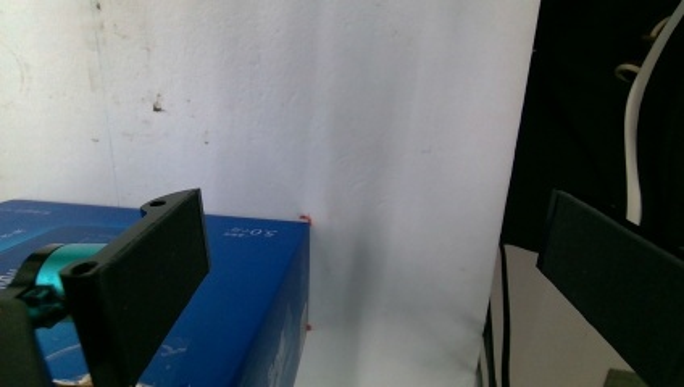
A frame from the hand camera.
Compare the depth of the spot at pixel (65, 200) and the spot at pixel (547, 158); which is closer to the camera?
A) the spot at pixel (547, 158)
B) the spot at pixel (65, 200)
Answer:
B)
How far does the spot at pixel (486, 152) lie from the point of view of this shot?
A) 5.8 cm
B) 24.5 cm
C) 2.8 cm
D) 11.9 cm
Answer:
B)
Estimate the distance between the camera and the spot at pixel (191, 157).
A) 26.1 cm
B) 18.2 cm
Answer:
A)
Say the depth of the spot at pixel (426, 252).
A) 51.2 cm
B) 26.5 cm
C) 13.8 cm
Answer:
B)
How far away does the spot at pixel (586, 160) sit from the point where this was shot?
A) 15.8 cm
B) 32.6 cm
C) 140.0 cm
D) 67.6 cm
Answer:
B)
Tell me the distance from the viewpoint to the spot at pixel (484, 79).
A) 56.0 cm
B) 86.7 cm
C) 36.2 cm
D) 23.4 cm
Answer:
D)
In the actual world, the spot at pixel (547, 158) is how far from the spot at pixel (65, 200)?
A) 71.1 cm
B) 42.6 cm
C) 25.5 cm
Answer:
B)
